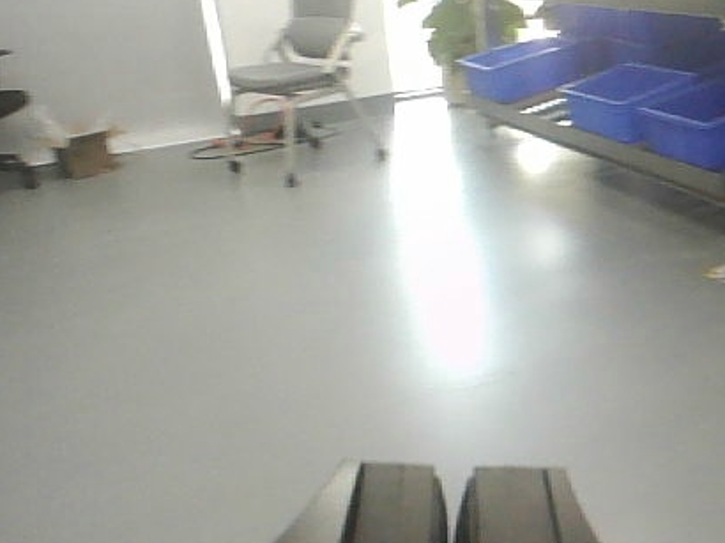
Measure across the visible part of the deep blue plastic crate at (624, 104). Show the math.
Real size: about 43.6 cm
Edges: (575, 125), (693, 76)
Size in pixels = sqrt((693 - 575)^2 + (125 - 76)^2) = 128 px
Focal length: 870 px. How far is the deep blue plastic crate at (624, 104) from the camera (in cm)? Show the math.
Depth = focal length * real size / size in pixels = 870 * 43.6 / 128 = 296.3 cm
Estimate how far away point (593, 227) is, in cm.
297.1
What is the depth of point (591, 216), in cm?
307.1
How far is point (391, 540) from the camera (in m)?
0.099
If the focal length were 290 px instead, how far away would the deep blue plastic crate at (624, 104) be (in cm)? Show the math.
Depth = focal length * real size / size in pixels = 290 * 43.6 / 128 = 98.8 cm
